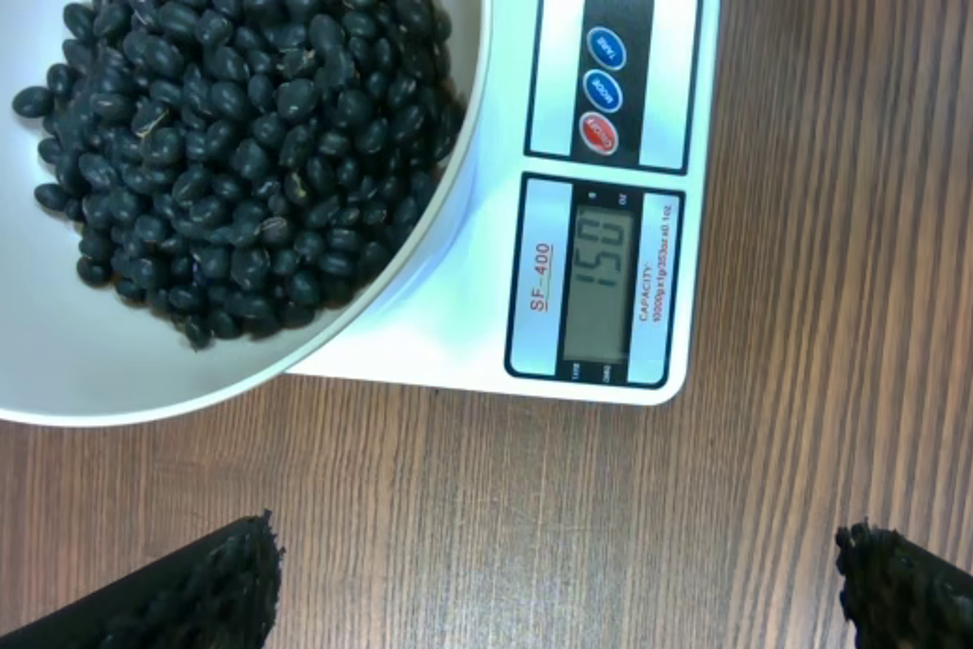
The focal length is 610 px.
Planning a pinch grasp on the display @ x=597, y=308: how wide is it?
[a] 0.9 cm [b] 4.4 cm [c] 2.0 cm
[c] 2.0 cm
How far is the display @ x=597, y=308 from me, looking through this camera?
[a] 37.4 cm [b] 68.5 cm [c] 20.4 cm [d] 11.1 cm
[c] 20.4 cm
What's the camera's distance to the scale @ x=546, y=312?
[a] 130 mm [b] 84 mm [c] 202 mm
[c] 202 mm
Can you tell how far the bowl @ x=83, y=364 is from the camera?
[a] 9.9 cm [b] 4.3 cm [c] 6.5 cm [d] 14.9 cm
[d] 14.9 cm
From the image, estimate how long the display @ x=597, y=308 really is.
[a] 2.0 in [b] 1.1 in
[a] 2.0 in
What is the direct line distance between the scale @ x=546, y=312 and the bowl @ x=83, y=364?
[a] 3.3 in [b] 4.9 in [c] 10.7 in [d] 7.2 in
[b] 4.9 in
